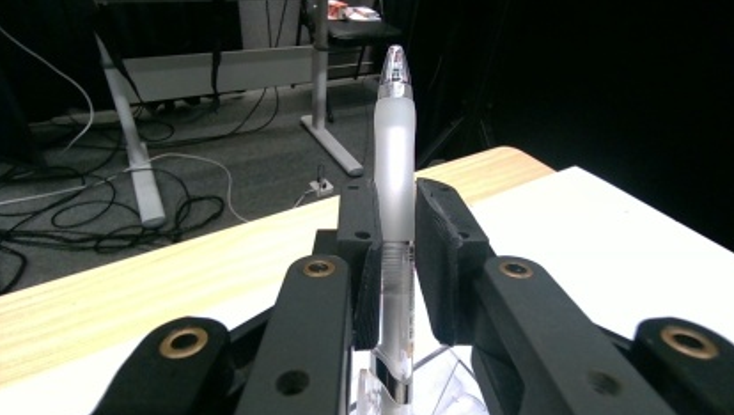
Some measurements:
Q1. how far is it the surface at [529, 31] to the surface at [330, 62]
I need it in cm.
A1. 132.6

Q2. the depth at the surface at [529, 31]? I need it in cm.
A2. 106.6

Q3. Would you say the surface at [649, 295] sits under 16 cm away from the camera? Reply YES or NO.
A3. NO

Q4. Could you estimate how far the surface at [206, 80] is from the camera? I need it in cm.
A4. 139.3

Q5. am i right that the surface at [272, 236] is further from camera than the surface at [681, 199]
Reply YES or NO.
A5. NO

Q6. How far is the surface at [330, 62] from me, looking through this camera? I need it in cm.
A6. 217.2

